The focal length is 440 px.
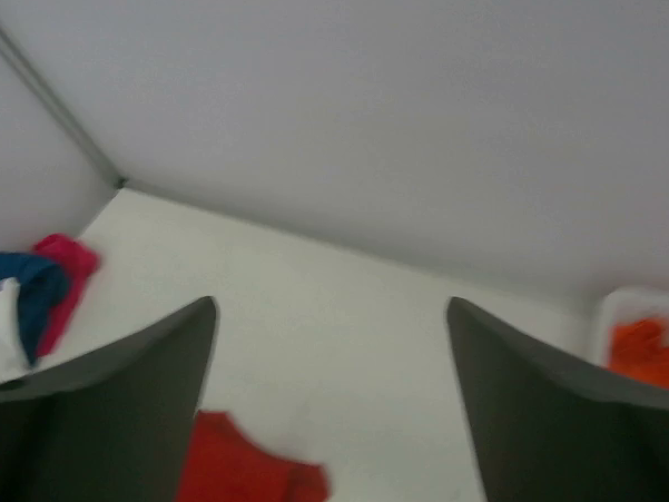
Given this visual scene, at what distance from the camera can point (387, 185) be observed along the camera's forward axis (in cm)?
62.0

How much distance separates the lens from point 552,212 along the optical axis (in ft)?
1.757

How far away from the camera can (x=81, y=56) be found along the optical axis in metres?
0.691

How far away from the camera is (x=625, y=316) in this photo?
0.467m

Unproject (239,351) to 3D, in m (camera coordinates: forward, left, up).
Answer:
(0.646, 0.142, -0.150)

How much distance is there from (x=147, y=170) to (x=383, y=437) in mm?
715

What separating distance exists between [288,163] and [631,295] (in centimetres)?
48.6

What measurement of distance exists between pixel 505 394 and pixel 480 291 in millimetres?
552

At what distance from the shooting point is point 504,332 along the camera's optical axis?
4.33 inches

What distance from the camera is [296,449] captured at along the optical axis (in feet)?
1.815

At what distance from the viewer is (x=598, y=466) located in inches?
2.57

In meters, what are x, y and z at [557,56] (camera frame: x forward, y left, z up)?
(0.387, -0.198, 0.173)

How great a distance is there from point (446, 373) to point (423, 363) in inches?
1.29

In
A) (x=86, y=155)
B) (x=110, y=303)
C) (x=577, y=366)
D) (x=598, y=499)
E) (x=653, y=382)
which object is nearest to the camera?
(x=598, y=499)

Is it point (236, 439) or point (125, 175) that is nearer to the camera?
point (236, 439)

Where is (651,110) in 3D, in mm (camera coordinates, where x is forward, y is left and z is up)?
(390, -285, 126)

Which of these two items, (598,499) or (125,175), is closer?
(598,499)

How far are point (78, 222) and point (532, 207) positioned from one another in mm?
884

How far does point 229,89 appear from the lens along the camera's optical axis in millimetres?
600

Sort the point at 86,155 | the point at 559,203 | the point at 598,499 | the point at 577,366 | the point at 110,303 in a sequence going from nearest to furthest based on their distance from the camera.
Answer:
the point at 598,499 → the point at 577,366 → the point at 559,203 → the point at 110,303 → the point at 86,155

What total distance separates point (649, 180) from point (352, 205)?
0.388 metres

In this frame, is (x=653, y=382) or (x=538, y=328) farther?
(x=538, y=328)

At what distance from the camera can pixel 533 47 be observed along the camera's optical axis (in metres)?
0.389
